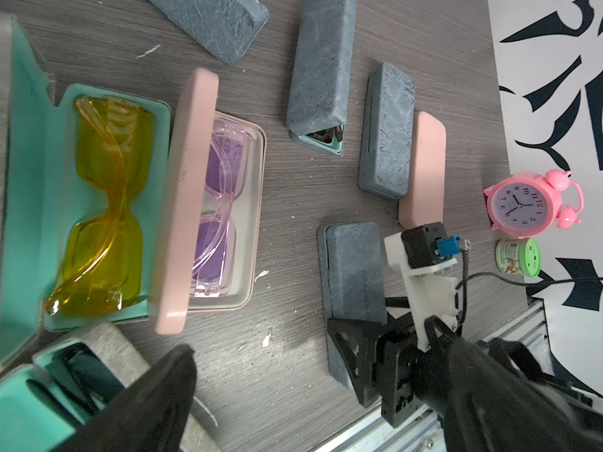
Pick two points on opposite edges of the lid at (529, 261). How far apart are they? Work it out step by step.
Real span ≈ 6.5 cm
Opposite edges: (529, 238), (529, 276)
Span in the image = 276 - 238 = 38 px
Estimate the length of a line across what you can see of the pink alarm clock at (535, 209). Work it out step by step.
Real span ≈ 10.0 cm
Opposite edges: (527, 172), (541, 231)
Span in the image = √((541 - 527)² + (231 - 172)²) = 61 px
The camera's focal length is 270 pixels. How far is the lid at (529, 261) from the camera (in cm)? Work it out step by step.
Depth = focal length × real span / span in the image = 270 × 6.5 / 38 = 46.2 cm
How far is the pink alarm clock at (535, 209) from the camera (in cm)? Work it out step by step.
Depth = focal length × real span / span in the image = 270 × 10.0 / 61 = 44.3 cm
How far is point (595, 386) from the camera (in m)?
0.56
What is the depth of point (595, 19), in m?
0.53
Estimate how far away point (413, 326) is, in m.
0.24
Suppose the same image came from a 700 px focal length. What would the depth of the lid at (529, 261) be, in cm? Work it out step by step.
Depth = focal length × real span / span in the image = 700 × 6.5 / 38 = 119.7 cm
